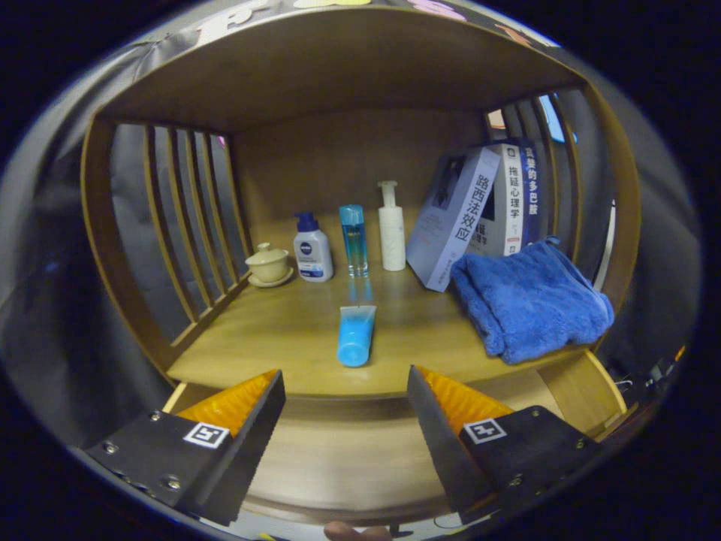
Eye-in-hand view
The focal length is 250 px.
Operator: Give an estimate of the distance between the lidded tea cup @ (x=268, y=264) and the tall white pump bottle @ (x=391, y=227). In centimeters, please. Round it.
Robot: about 23 cm
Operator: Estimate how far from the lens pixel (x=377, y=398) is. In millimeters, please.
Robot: about 193 mm
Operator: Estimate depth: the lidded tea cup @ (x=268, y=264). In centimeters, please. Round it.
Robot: about 41 cm
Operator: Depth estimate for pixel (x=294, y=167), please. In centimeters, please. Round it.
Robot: about 43 cm
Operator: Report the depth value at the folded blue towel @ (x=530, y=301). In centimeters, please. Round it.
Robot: about 20 cm
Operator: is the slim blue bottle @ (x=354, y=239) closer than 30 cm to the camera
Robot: no
